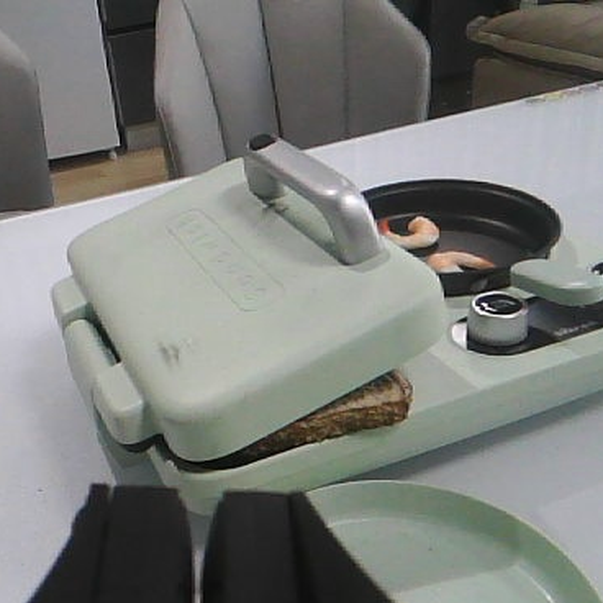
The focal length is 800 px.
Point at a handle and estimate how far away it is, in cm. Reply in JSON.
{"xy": [276, 163], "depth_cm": 48.1}
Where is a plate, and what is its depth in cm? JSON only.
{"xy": [461, 564], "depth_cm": 40.7}
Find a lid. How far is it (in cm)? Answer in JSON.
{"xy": [246, 303], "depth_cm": 44.0}
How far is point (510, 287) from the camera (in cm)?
50.8
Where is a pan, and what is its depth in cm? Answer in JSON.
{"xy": [494, 222], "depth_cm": 61.9}
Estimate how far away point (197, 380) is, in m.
0.403
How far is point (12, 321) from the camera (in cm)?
68.9
